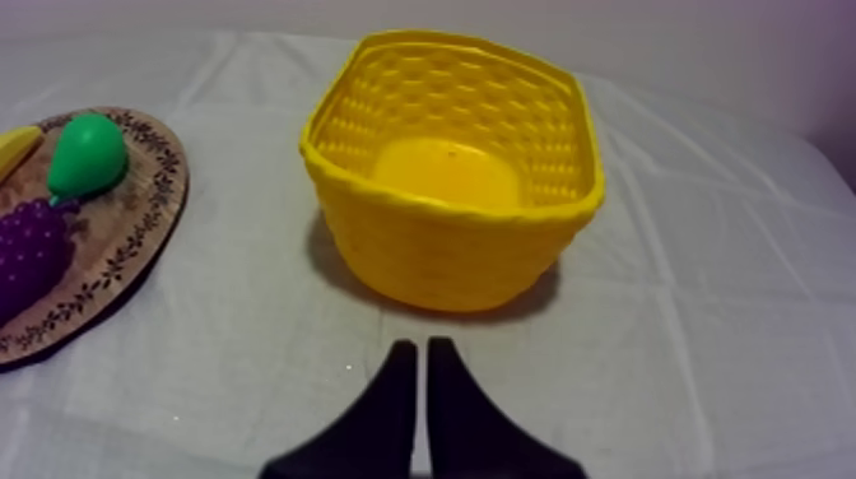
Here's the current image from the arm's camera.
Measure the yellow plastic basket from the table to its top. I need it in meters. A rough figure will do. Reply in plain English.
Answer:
It's 0.10 m tall.
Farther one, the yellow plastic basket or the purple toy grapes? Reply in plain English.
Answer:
The yellow plastic basket is further.
